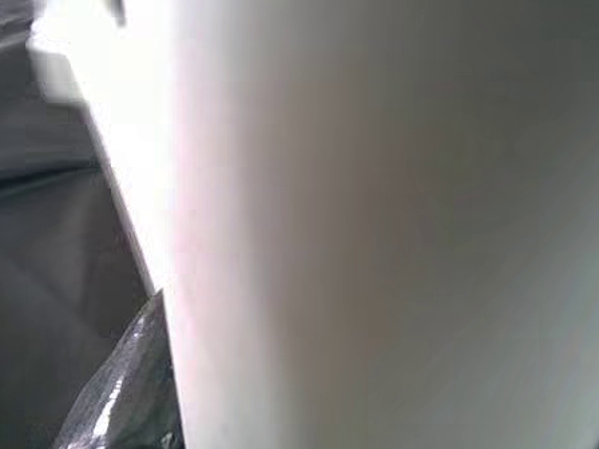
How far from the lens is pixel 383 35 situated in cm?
4.2

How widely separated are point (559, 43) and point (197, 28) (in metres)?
0.030

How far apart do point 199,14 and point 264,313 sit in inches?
1.15

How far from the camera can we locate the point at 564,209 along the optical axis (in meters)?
0.047

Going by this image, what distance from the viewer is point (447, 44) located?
0.042 meters

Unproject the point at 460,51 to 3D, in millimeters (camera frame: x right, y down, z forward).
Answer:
(12, -13, 42)

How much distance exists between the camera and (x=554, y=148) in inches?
1.74

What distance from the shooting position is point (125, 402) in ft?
0.198

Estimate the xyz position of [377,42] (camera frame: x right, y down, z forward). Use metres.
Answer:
(0.006, -0.014, 0.042)

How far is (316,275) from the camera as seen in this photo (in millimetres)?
51

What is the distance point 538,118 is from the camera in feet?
0.141

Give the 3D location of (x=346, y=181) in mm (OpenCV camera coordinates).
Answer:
(4, -4, 47)

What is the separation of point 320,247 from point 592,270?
26mm

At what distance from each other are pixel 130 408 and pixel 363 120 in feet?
0.134

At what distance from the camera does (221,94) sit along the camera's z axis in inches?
1.91

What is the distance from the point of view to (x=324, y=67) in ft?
0.144
